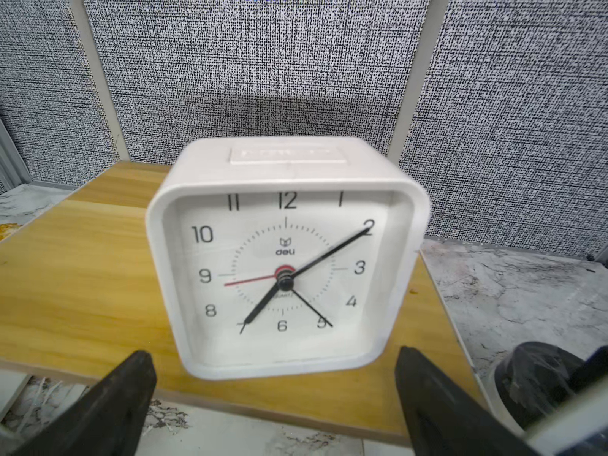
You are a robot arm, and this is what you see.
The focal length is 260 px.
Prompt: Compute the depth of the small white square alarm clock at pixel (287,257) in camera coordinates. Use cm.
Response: 9.8 cm

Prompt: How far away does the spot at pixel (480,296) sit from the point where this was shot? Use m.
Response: 0.395 m

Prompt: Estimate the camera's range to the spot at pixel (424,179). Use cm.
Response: 47.4 cm

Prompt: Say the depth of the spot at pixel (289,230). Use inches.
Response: 3.7 in

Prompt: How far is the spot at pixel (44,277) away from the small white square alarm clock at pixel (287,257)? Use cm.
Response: 15.8 cm

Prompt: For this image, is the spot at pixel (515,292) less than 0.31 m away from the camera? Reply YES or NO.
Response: NO

